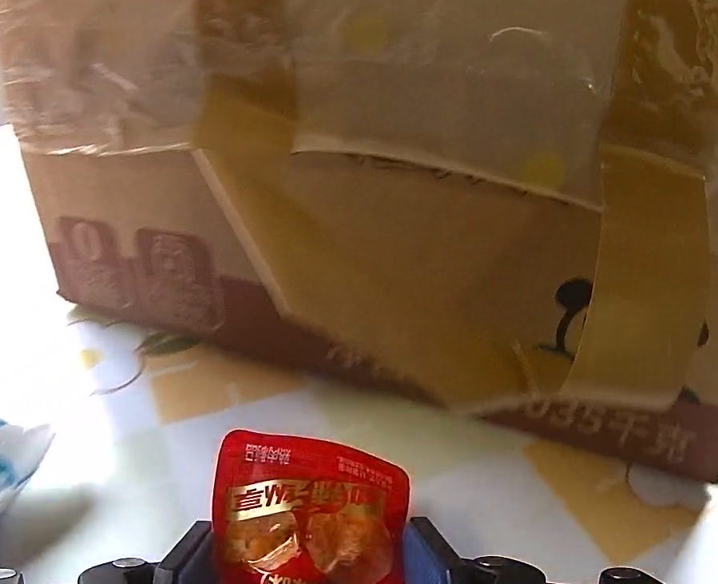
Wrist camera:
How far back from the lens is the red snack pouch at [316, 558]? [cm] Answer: That's 12.1 cm.
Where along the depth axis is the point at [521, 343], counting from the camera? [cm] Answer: Approximately 17.2 cm.
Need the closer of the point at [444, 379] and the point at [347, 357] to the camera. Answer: The closer one is the point at [444, 379].
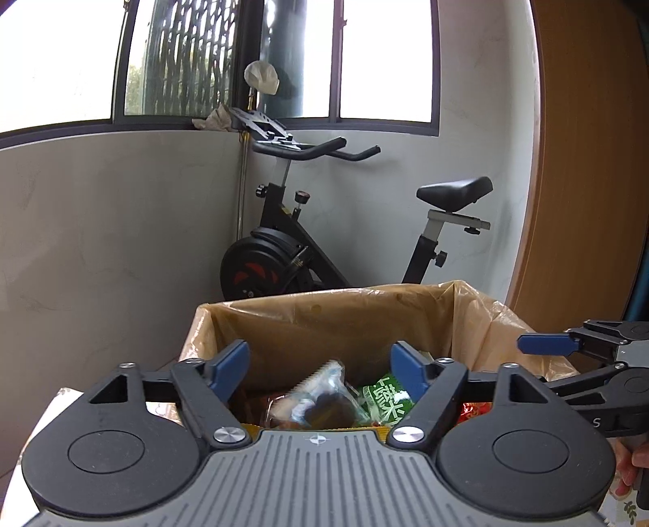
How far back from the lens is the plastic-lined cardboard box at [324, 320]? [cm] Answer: That's 31.4 cm.
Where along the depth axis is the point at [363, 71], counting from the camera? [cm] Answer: Approximately 121.0 cm.
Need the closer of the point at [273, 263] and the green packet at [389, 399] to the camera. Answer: The closer one is the green packet at [389, 399].
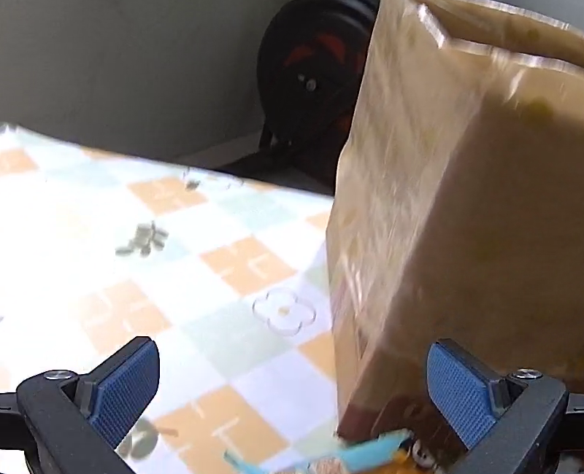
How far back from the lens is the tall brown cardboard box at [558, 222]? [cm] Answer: That's 19.3 cm.
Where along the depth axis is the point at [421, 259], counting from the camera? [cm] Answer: Approximately 20.9 cm.
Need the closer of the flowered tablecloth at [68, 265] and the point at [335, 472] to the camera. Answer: The closer one is the point at [335, 472].
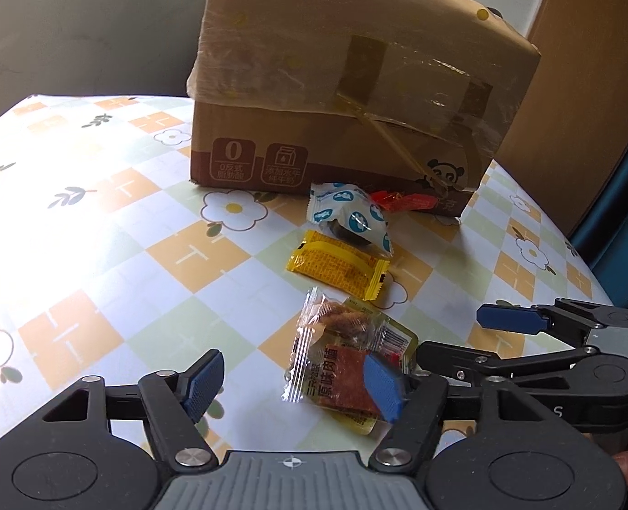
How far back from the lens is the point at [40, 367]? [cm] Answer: That's 13.4 cm.
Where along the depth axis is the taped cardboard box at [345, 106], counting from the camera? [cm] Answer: Approximately 24.5 cm.
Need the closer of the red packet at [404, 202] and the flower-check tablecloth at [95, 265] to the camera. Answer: The closer one is the flower-check tablecloth.
